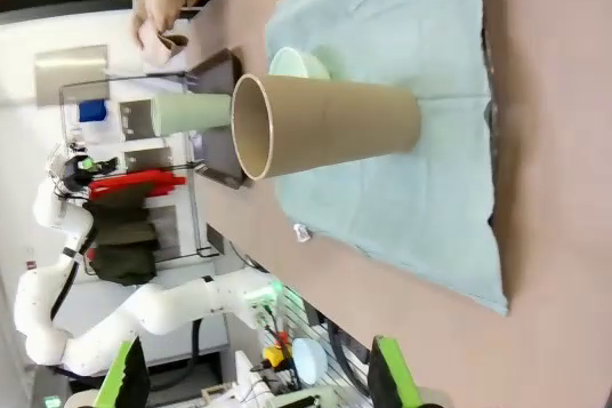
(1) How wide do my fingers need to spread to hold the tan tumbler? [centimetres] Roughly is fine. Say it as you would aloud.
Solution: eight centimetres
(2) What's the range from the camera to the mat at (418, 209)? [centimetres] Roughly is fine. Say it as you would aloud.
Solution: thirty-eight centimetres
(3) What's the range from the camera to the tan tumbler? [centimetres] Roughly is fine. Say it as you would aloud.
Solution: thirty-one centimetres
